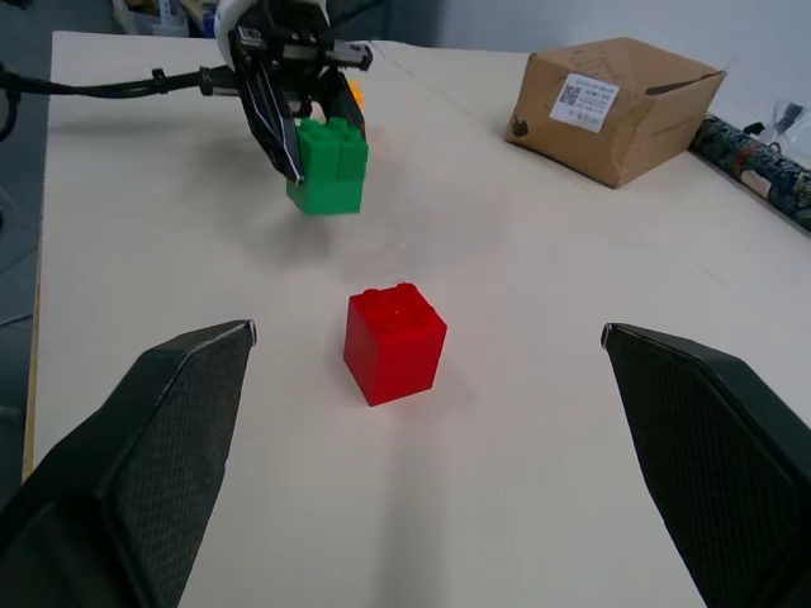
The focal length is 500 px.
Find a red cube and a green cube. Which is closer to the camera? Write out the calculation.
Red cube: at (395, 332), depth ≈ 18.4 cm
Green cube: at (333, 148), depth ≈ 24.0 cm
Compare the depths: 18.4 < 24.0
Closer to the camera: red cube
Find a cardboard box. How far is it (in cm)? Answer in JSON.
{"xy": [612, 108], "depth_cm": 40.1}
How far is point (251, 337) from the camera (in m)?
0.103
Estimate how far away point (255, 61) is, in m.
0.264
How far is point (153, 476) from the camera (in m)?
0.060
